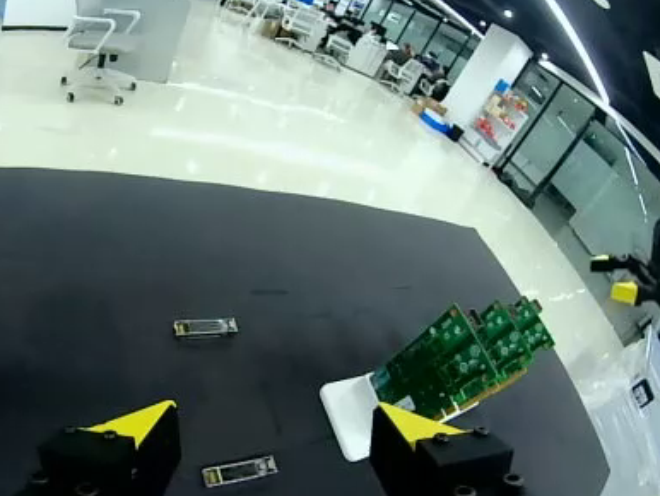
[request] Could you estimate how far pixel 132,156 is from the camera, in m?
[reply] 1.665
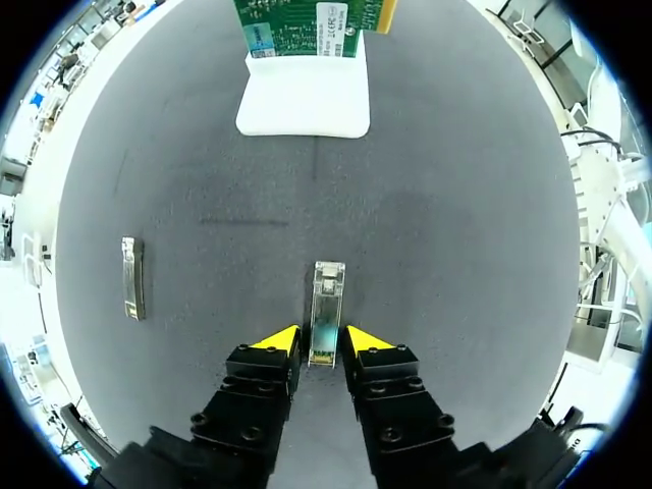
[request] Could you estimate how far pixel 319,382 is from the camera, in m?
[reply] 0.107
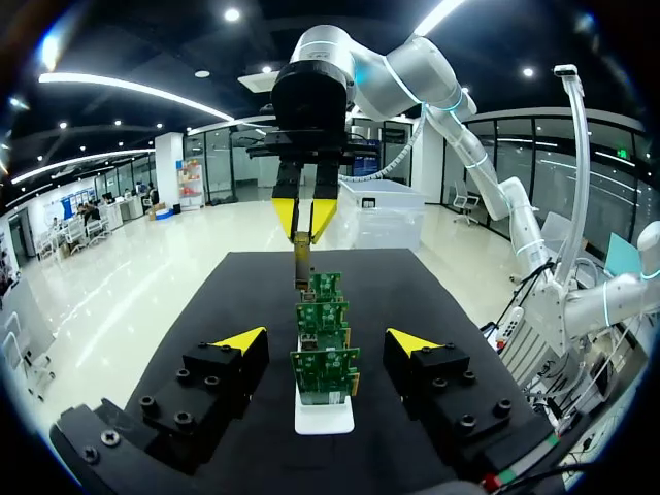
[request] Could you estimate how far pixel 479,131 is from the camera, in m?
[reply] 3.477
